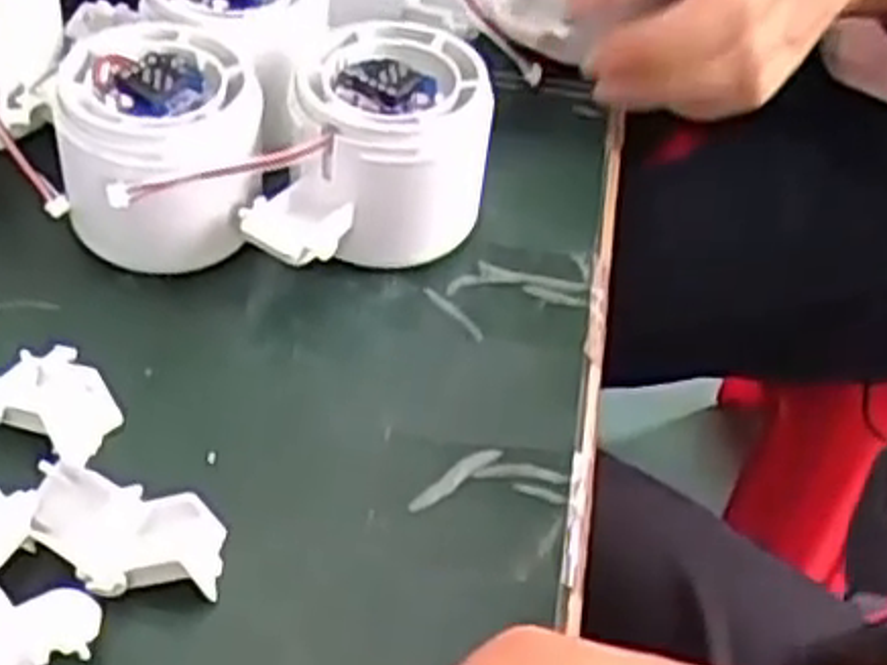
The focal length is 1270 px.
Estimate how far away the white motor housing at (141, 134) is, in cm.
37.4
